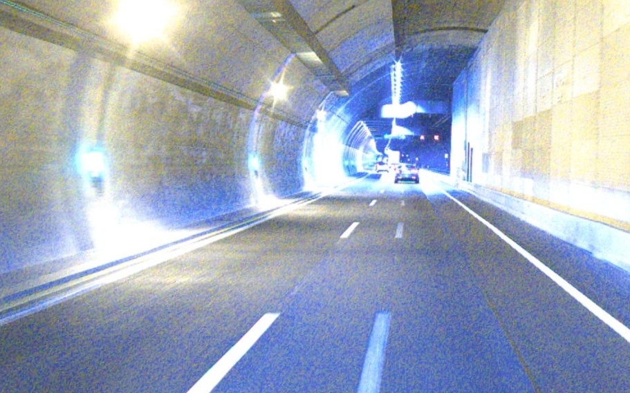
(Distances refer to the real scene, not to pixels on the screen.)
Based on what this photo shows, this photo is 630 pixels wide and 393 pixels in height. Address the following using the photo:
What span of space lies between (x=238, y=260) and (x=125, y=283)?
356cm

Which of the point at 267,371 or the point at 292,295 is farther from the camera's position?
the point at 292,295

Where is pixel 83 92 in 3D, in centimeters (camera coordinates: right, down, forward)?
(-371, -160, 1854)

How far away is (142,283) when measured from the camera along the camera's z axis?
1459 cm

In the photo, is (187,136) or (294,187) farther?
(294,187)

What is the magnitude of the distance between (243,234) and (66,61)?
26.8 feet

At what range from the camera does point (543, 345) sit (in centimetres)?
952

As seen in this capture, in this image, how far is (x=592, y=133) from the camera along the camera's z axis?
963 inches

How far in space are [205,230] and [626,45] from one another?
9980 mm

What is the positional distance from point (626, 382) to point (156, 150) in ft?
56.8

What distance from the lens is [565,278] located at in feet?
49.4

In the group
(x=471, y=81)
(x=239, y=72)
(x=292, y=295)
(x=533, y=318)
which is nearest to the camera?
(x=533, y=318)

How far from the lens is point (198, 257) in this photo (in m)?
18.4

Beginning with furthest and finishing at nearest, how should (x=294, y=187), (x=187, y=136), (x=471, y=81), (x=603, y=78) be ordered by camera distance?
1. (x=471, y=81)
2. (x=294, y=187)
3. (x=187, y=136)
4. (x=603, y=78)

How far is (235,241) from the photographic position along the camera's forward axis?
72.8 ft

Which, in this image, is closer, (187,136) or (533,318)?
(533,318)

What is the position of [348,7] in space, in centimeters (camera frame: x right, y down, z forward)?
(111, -599, 3719)

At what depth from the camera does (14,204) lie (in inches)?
614

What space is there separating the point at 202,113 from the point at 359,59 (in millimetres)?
25241

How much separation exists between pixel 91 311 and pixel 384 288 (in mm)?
3829

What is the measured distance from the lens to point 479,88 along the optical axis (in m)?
63.6

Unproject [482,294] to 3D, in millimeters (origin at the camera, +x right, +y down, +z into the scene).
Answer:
(1998, 1119, 13255)

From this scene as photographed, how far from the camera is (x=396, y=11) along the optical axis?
43.7 m
